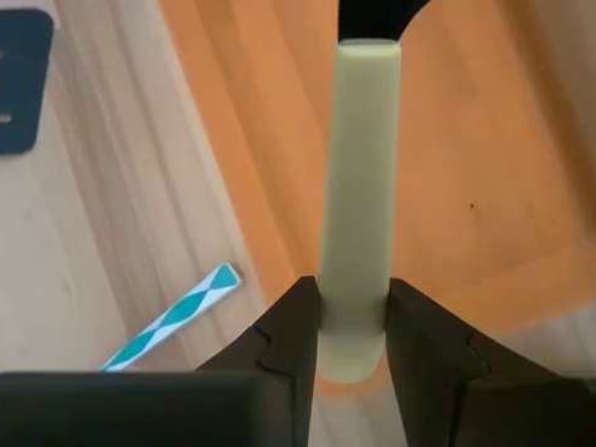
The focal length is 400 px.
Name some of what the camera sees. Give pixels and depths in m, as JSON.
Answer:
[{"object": "pale-handled utensil", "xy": [360, 185], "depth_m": 0.087}]

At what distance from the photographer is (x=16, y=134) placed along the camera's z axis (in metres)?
0.236

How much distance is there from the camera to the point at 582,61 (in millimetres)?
192

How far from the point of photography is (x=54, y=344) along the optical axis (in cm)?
23.3

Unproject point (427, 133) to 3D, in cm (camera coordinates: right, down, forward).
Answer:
(7.5, -5.2, 22.7)

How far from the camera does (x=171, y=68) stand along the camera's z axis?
236mm

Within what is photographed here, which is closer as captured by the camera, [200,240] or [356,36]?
[356,36]

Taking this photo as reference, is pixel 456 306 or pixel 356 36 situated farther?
pixel 456 306

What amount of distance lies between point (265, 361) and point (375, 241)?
0.041 meters

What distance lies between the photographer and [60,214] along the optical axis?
236 mm

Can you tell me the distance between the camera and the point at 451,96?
227 mm

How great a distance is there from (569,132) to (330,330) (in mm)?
198

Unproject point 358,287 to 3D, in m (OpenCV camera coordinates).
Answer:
(0.014, 0.015, 0.095)

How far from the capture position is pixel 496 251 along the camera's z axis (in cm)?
22.2

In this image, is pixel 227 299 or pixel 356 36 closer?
pixel 356 36

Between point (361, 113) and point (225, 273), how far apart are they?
15.7 cm

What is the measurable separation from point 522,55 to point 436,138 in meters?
0.068

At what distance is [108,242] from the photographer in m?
0.234
